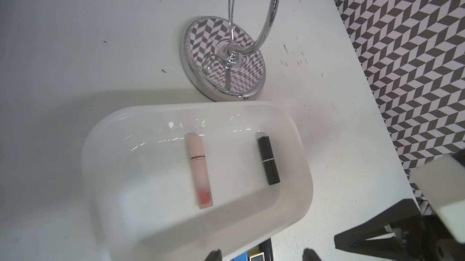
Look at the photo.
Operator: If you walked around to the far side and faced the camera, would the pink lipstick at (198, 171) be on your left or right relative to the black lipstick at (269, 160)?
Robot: Right
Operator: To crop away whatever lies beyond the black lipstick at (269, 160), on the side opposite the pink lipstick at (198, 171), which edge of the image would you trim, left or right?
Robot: Right
